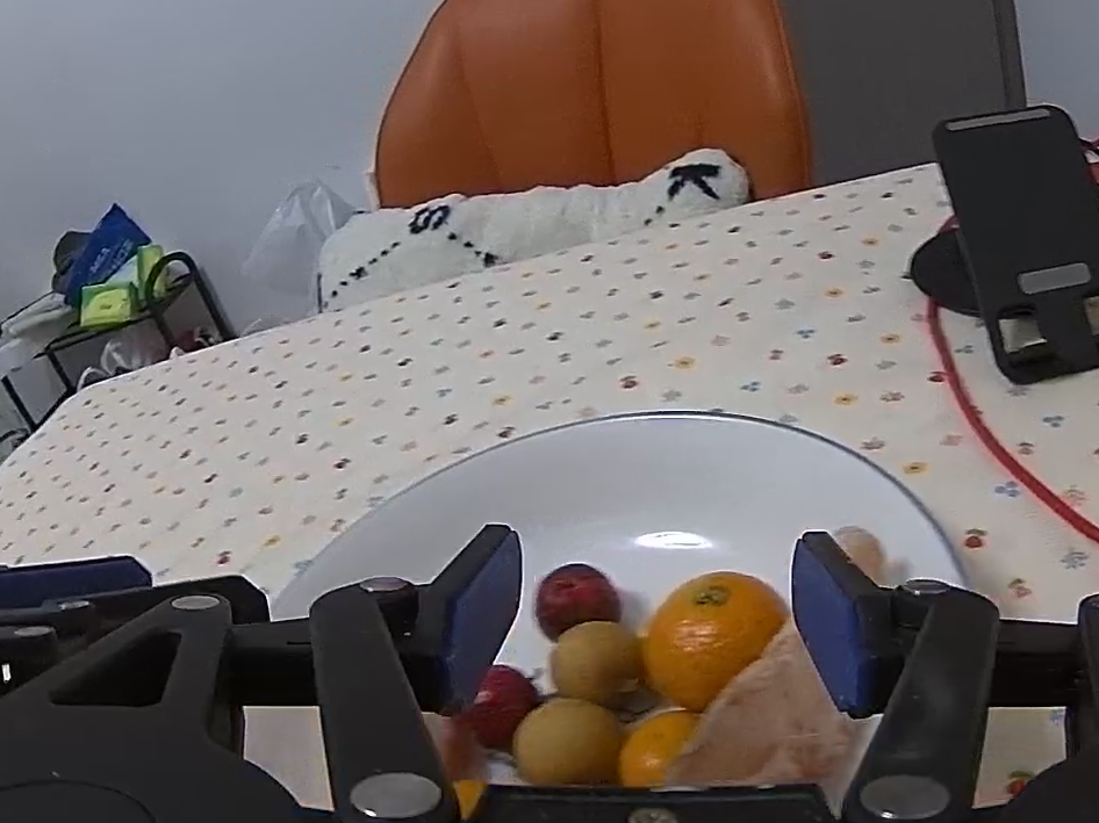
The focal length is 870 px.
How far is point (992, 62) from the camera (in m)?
1.632
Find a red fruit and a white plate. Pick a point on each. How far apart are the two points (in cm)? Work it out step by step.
Red fruit: at (572, 597), depth ≈ 24.1 cm
White plate: at (656, 497), depth ≈ 27.2 cm
Offset in the image plane ≈ 3.4 cm
Depth offset = 27.2 − 24.1 = 3.1 cm
Straight-line distance = √(offset in the image plane² + depth offset²) = √(3.4² + 3.1²) = 4.6 cm
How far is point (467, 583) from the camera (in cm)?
10.8
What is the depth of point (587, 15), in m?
0.799
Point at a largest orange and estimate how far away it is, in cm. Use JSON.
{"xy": [715, 623], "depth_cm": 20.2}
